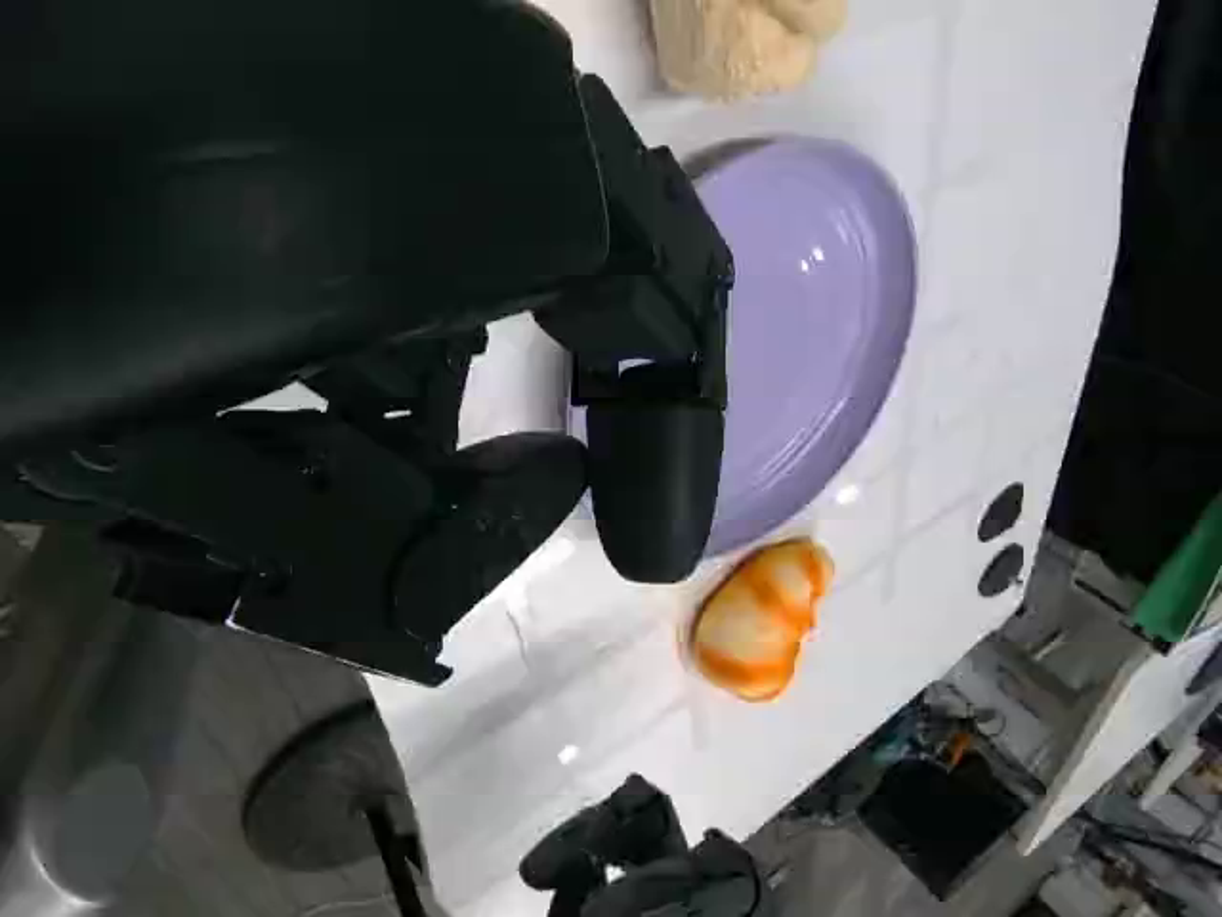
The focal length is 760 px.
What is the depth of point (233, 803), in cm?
123.7
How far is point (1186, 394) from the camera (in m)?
0.760
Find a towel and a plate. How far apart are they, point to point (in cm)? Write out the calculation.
Towel: pixel (736, 42), depth ≈ 22.5 cm
Plate: pixel (812, 316), depth ≈ 35.9 cm
Gap in the image plane ≈ 8.0 cm
Depth gap = 35.9 - 22.5 = 13.4 cm
Straight-line distance = √(gap in the image plane² + depth gap²) = √(8.0² + 13.4²) = 15.6 cm
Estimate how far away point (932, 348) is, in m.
0.444
